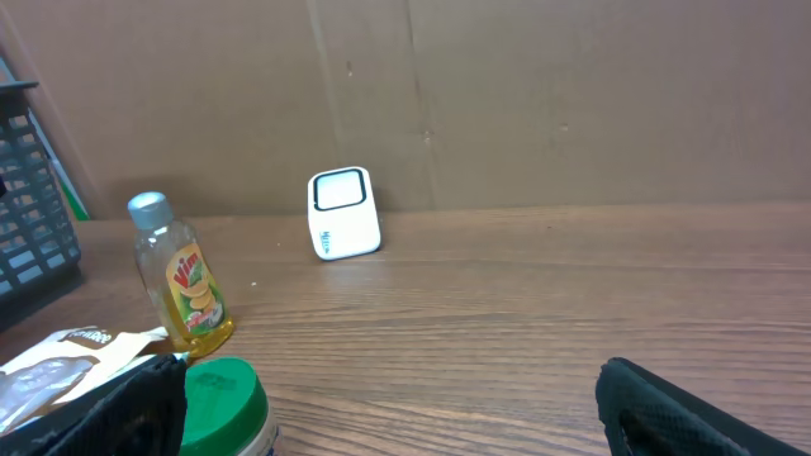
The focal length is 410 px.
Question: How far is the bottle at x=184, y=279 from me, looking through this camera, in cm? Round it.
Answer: approx. 38cm

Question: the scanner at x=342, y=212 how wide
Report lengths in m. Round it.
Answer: approx. 0.09m

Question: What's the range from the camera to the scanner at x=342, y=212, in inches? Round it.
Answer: approx. 21in

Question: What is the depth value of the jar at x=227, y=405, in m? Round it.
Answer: approx. 0.23m

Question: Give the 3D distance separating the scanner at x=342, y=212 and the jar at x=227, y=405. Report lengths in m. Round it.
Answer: approx. 0.33m

